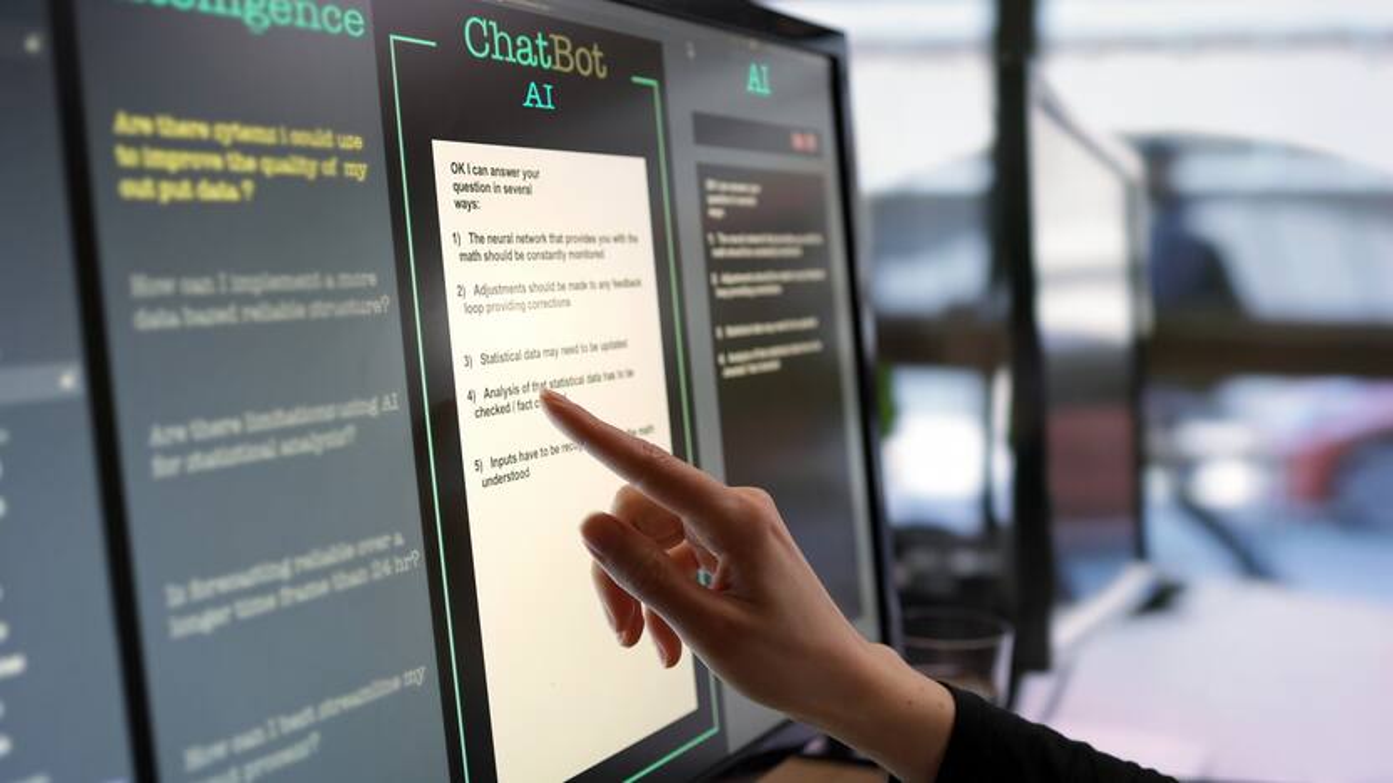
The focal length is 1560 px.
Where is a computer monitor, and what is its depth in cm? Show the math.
Pixel: (1089, 360)
Endpoints: (1043, 84), (1099, 621)
Size in pixels = √((1099 - 1043)² + (621 - 84)²) = 540 px
Physical size ≈ 36.0 cm
Depth = focal length × physical size / size in pixels = 1560 × 36.0 / 540 = 104.0 cm
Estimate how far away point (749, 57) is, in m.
0.587
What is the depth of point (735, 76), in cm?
57.6
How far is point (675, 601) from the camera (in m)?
0.426
